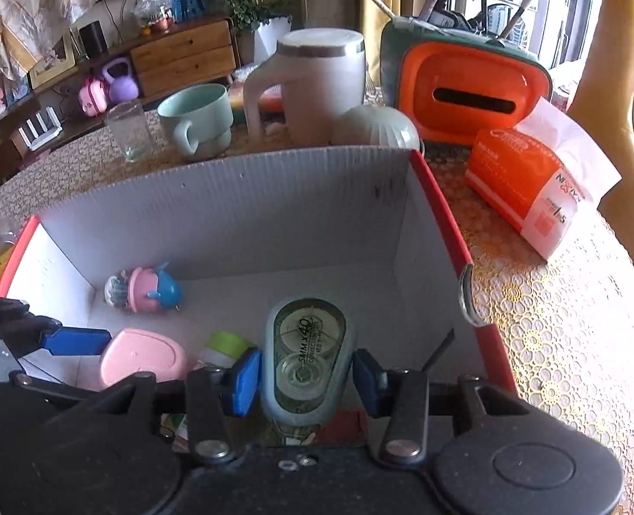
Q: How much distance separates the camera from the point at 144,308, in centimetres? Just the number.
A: 22
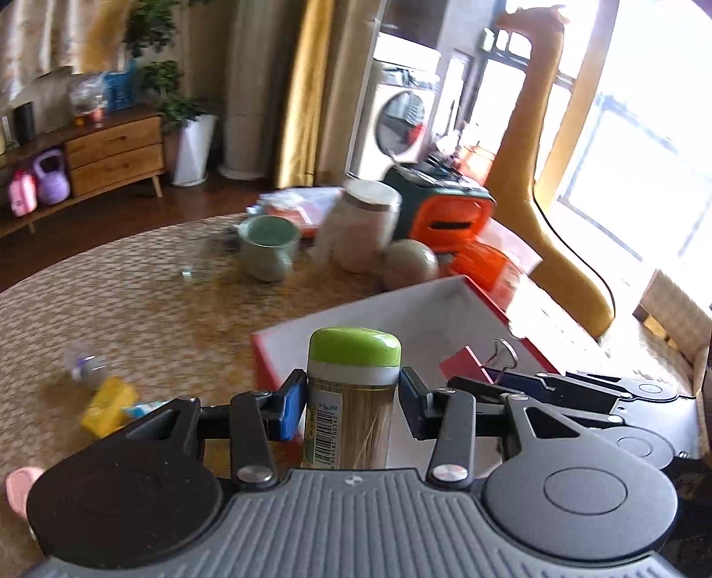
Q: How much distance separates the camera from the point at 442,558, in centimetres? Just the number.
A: 4
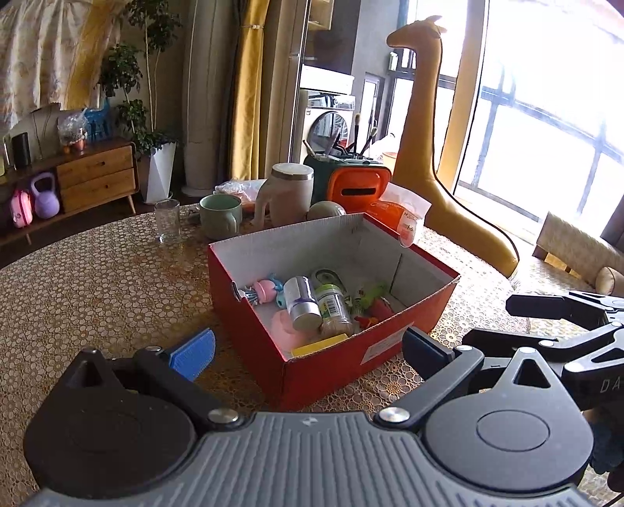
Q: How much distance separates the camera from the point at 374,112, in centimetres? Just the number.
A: 262
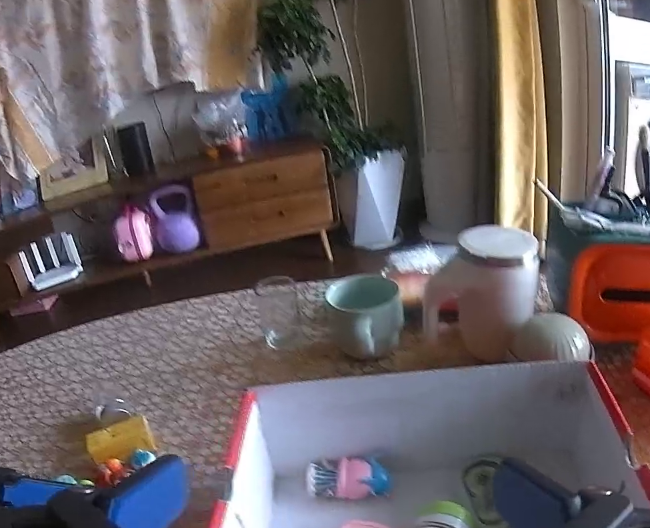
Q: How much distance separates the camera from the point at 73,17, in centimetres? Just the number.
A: 165
